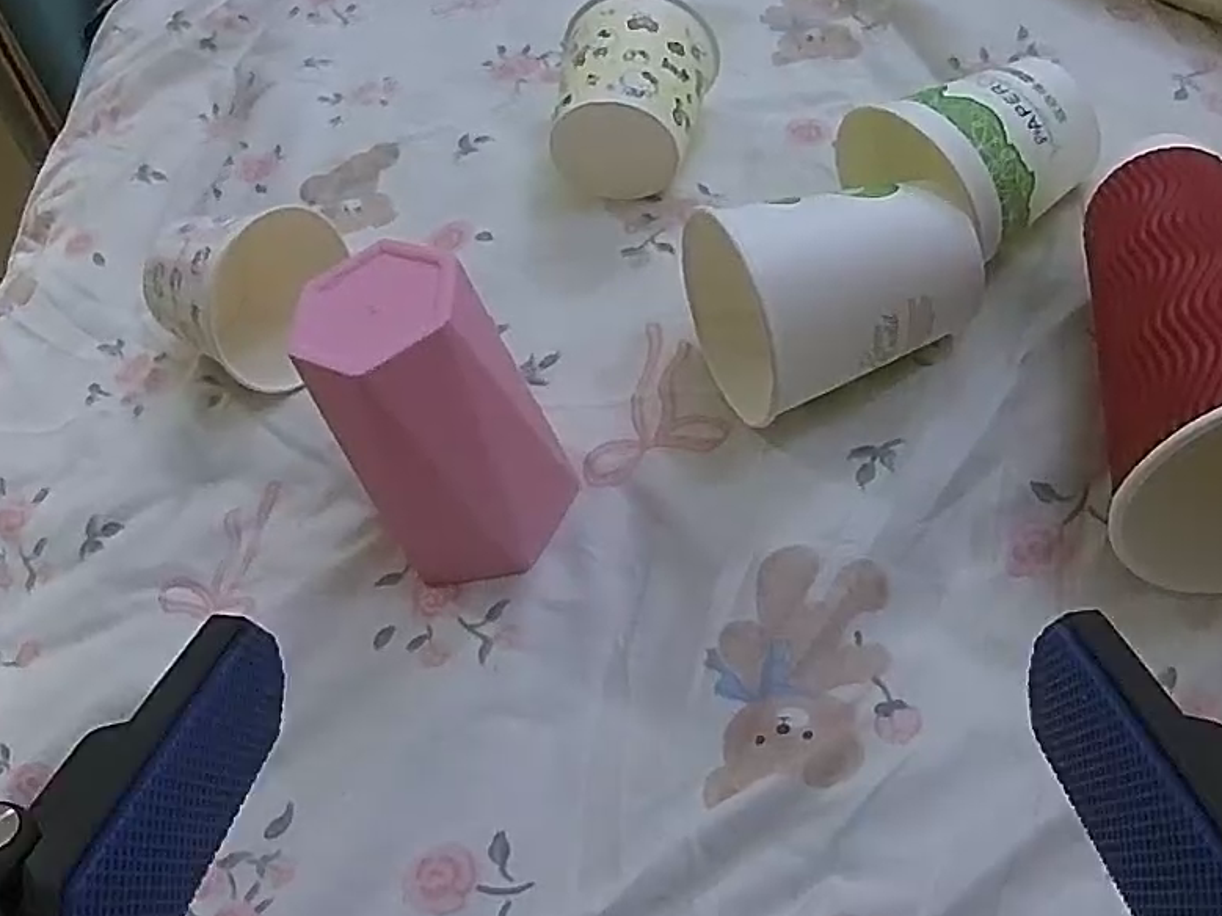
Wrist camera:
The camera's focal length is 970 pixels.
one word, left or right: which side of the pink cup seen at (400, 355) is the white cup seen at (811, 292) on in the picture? Right
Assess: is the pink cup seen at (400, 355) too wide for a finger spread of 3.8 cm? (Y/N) Y
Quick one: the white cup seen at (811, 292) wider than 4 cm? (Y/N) Y
